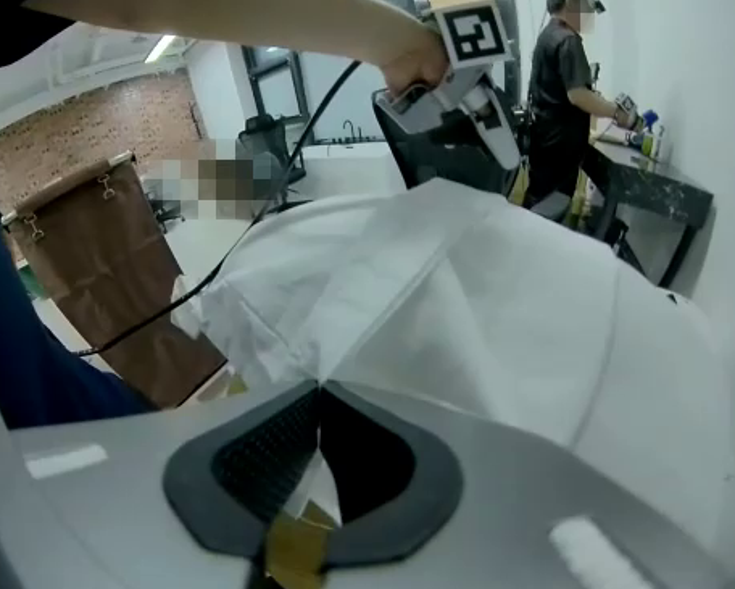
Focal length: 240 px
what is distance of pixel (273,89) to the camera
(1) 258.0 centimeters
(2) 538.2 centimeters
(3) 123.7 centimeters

1

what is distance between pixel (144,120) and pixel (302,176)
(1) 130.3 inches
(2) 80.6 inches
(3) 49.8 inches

1

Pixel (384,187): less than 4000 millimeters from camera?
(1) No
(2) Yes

2

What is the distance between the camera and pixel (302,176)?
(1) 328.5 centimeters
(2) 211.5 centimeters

2

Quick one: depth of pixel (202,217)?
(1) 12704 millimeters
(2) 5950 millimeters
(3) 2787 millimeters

3

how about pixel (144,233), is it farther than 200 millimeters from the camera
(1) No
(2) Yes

2

